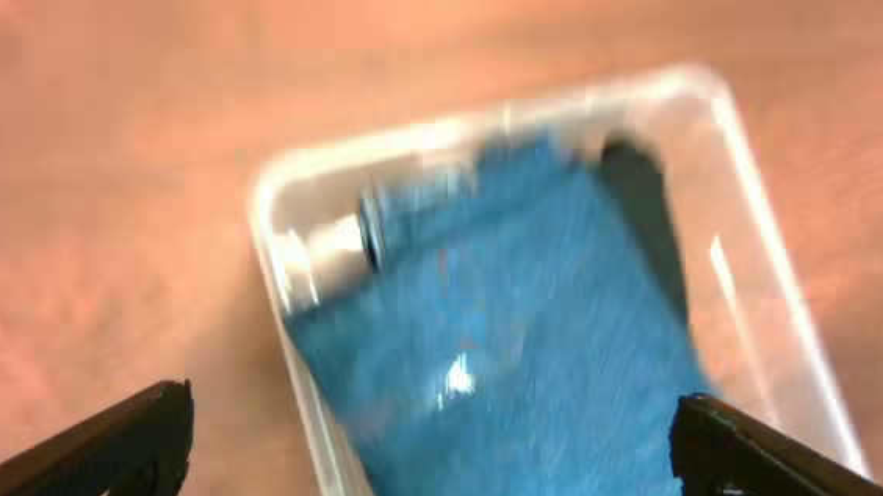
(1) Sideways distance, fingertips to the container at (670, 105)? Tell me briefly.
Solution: 5.9 inches right or so.
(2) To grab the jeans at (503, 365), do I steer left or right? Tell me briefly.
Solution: Right, no doubt.
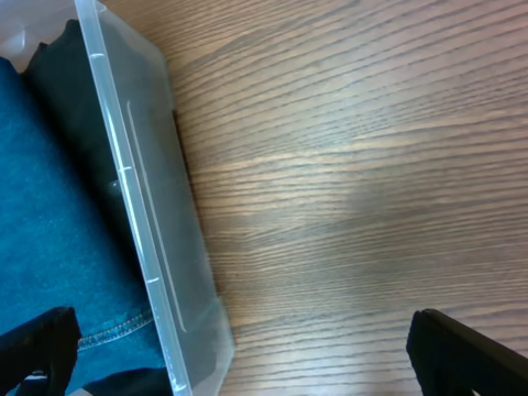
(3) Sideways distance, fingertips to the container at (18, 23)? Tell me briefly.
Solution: 7.4 inches left or so.
